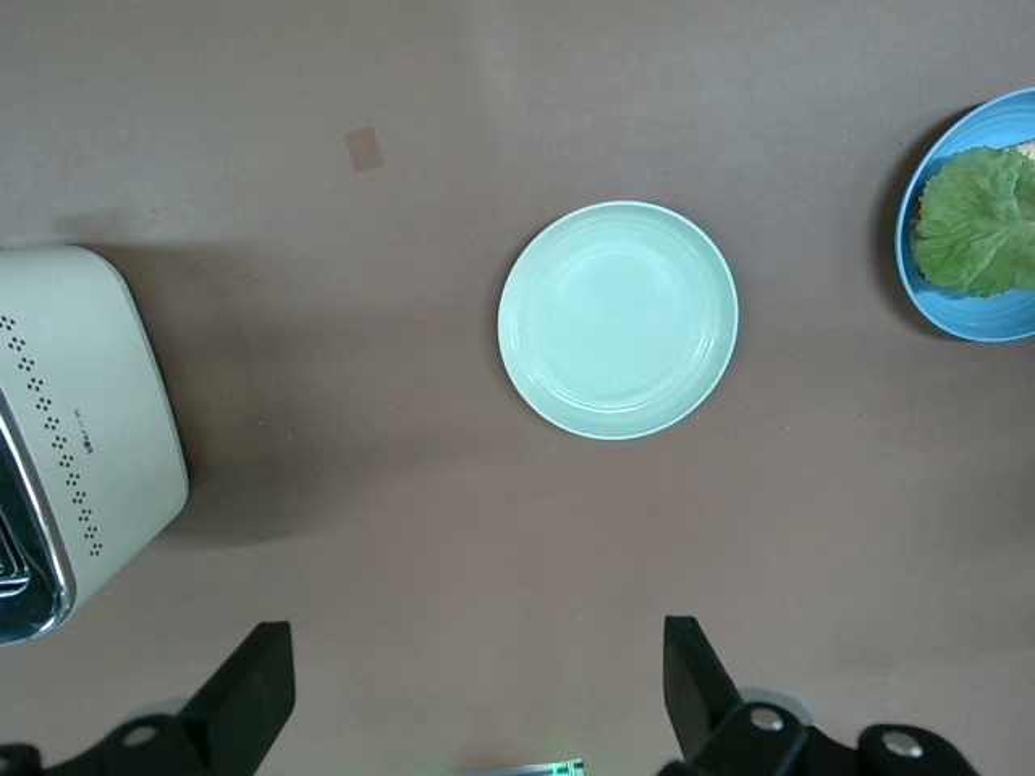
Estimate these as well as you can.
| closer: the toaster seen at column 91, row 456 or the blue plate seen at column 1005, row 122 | toaster |
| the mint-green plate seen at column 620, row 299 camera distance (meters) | 0.527 |
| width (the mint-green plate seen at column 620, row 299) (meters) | 0.199 |
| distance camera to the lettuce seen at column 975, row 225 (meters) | 0.486 |
